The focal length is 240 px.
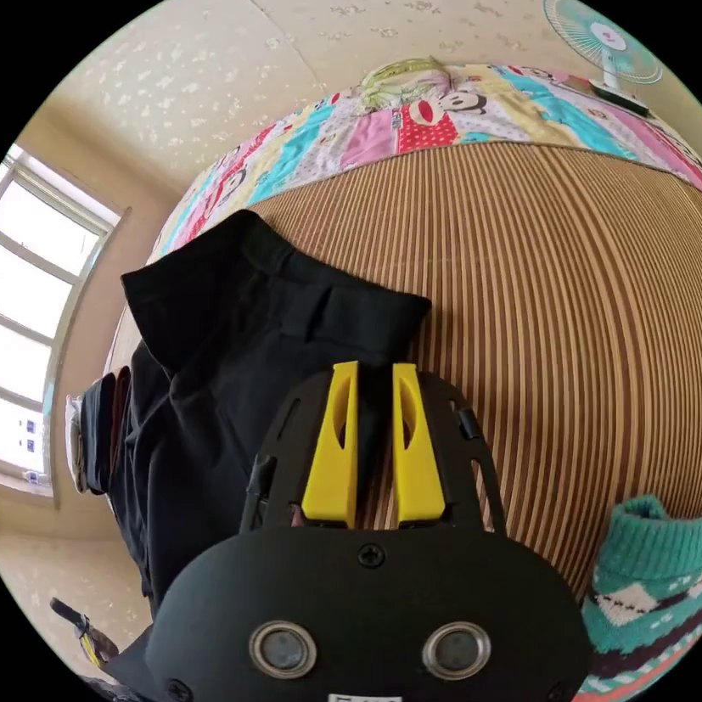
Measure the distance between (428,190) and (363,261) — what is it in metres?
0.127

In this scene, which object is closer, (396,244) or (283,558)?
(283,558)

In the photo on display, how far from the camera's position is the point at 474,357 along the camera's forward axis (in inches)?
6.35

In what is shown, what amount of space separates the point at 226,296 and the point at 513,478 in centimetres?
36.5

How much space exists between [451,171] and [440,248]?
15.1 cm

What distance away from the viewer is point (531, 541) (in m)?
0.096

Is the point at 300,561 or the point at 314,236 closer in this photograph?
the point at 300,561

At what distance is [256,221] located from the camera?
12.91 inches

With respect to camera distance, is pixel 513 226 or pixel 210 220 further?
pixel 210 220

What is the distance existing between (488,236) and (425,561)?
24.9 cm

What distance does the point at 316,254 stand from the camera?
0.927 feet

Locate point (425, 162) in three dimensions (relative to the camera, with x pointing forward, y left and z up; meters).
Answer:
(0.267, -0.099, 0.270)

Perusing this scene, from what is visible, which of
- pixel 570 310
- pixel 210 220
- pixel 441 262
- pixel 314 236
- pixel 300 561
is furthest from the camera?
pixel 210 220

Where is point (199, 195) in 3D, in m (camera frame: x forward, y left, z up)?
(0.827, 0.693, 0.711)

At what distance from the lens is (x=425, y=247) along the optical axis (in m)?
0.214

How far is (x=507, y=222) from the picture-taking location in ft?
0.609

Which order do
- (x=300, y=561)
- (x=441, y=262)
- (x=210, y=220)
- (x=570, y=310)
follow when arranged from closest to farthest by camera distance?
(x=300, y=561) → (x=570, y=310) → (x=441, y=262) → (x=210, y=220)

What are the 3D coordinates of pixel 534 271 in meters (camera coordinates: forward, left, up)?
(0.160, -0.155, 0.073)

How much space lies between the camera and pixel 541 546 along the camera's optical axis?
92mm

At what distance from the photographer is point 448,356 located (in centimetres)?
17.1

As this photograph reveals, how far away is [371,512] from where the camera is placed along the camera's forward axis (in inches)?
6.19

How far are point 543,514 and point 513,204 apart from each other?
0.287 m

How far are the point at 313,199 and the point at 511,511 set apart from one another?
0.464m
